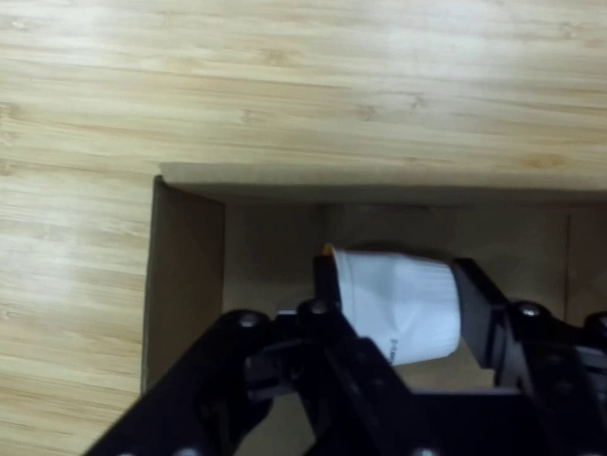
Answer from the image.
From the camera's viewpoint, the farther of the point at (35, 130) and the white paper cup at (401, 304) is the point at (35, 130).
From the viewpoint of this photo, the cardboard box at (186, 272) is 0.16m away.
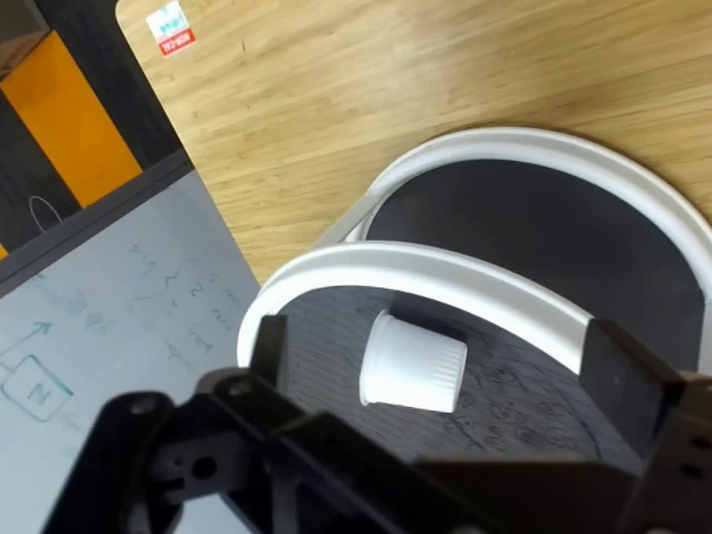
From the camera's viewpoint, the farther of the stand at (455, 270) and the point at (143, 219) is the point at (143, 219).
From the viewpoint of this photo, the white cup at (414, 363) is 0.26m away.
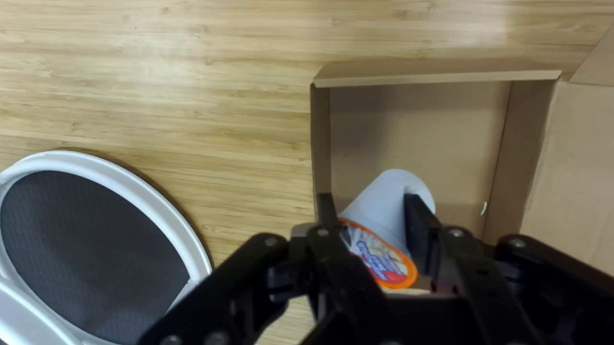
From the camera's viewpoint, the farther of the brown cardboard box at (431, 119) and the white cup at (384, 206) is the brown cardboard box.
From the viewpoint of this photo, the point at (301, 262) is 0.12m away.
